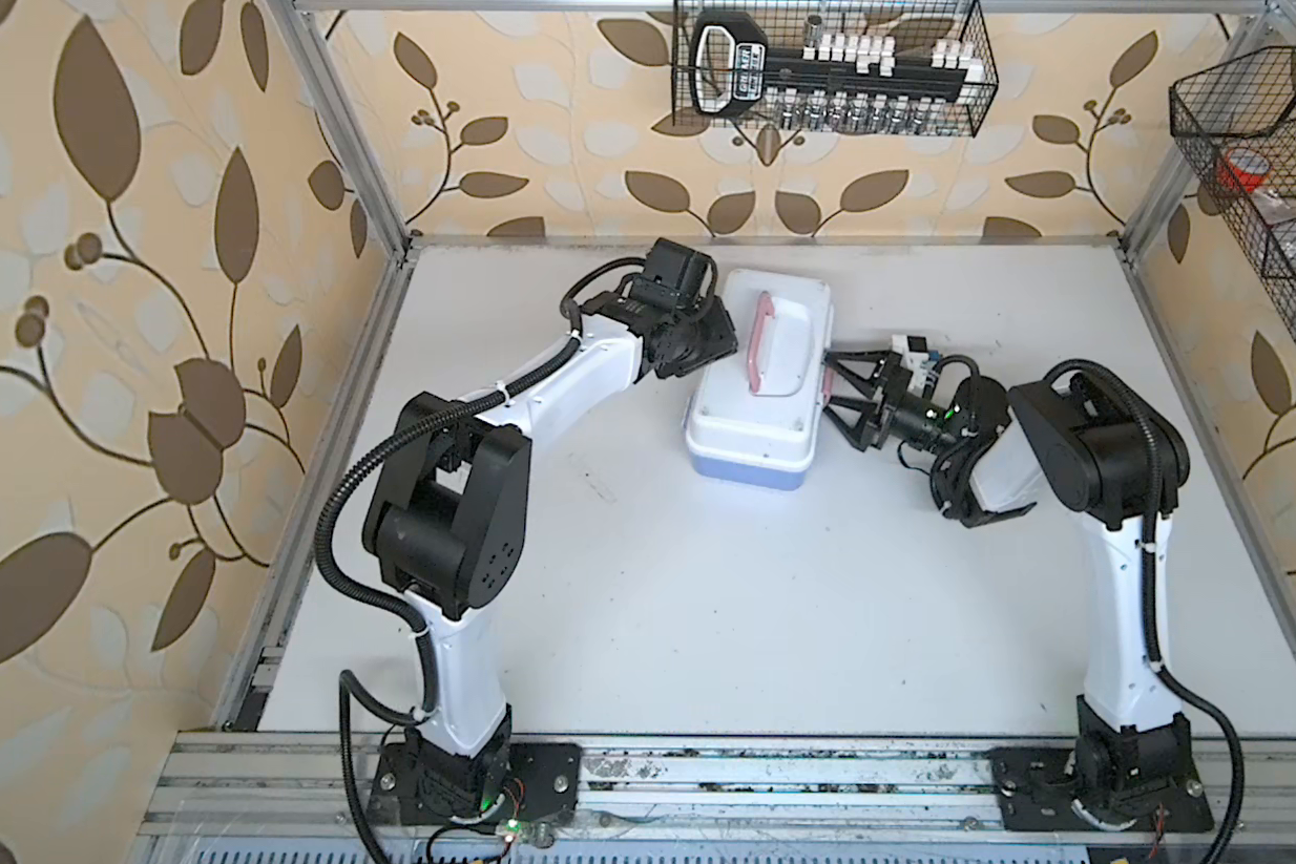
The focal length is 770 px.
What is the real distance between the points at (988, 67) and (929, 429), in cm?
41.2
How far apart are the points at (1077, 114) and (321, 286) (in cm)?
107.7
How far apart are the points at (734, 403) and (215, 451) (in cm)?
57.2
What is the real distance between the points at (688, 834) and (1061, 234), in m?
1.011
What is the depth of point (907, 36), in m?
0.968
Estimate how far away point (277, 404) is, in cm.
95.6
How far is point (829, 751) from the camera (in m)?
0.784
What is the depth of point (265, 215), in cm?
91.9
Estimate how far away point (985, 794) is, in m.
0.761
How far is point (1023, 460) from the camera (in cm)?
73.3
